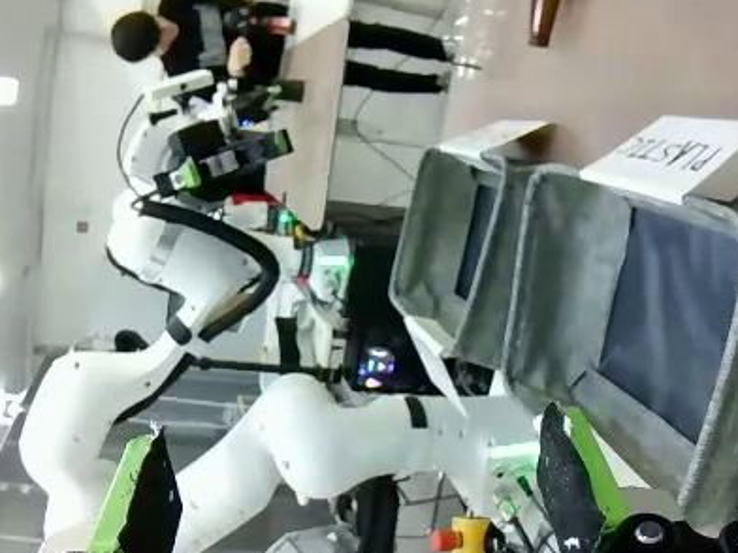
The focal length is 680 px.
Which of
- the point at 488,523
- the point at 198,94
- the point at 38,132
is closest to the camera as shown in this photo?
the point at 198,94

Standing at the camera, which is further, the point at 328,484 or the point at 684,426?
the point at 328,484

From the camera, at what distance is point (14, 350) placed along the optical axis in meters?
4.913

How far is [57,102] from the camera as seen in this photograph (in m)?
5.421

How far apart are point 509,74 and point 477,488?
587mm

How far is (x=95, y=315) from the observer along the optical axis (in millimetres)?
5833

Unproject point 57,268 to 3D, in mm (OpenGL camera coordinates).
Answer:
(-2760, 76, -5663)

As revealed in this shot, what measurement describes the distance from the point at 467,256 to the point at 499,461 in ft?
0.958

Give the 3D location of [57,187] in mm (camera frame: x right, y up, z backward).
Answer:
(-2717, 788, -5543)

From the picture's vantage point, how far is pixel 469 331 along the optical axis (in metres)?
0.696

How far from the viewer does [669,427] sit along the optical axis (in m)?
0.528

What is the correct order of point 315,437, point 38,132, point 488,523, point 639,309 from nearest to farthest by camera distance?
point 639,309
point 315,437
point 488,523
point 38,132

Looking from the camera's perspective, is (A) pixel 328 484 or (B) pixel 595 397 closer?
(B) pixel 595 397

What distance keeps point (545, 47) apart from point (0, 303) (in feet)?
15.684

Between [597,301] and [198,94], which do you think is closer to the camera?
[597,301]

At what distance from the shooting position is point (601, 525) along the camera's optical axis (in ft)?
0.368

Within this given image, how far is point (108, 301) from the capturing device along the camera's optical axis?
5846 millimetres

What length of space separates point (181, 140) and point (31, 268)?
17.780 feet

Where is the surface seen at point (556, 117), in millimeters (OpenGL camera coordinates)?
(216, 181, -753)

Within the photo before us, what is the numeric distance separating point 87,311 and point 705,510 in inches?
239.24

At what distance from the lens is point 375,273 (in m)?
2.066

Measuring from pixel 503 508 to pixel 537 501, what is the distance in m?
0.060

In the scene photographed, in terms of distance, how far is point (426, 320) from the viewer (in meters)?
0.825
